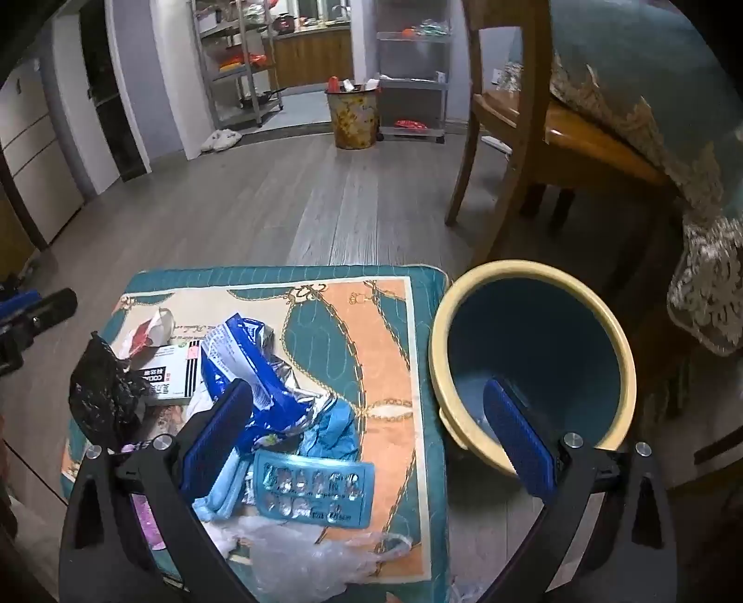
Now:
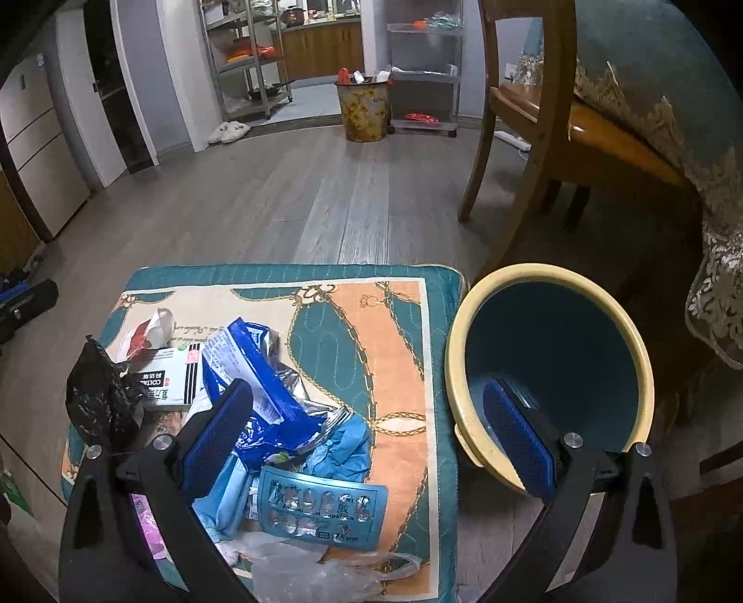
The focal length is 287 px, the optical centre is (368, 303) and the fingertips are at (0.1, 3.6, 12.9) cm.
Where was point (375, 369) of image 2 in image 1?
[364, 361]
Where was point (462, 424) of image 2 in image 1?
[445, 407]
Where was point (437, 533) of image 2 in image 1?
[427, 513]
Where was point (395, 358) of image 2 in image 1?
[383, 350]
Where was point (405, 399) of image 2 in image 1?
[393, 387]
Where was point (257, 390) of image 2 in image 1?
[251, 378]
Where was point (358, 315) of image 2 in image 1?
[348, 311]
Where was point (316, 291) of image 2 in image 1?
[308, 290]
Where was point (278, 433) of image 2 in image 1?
[268, 417]
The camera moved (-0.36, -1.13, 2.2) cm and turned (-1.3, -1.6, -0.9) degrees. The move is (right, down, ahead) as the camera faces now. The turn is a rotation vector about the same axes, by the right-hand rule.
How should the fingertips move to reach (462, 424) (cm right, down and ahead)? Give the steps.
In image 1: (445, 407)
Lens distortion: too large to triangulate
Depth ≈ 20.1 cm
Right of the camera ≈ 7.3 cm
Down from the camera ≈ 9.4 cm
Offset = (right, down, depth) - fingertips = (7.3, 9.4, 20.1) - (0.1, 3.6, 12.9) = (7.2, 5.8, 7.2) cm
Between the fingers? no
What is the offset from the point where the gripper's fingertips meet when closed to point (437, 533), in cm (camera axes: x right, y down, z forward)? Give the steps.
In image 1: (427, 513)
Lens distortion: too large to triangulate
Depth ≈ 16.9 cm
Right of the camera ≈ 5.5 cm
Down from the camera ≈ 18.3 cm
Offset = (right, down, depth) - fingertips = (5.5, 18.3, 16.9) - (0.1, 3.6, 12.9) = (5.4, 14.7, 4.0) cm
Between the fingers? no
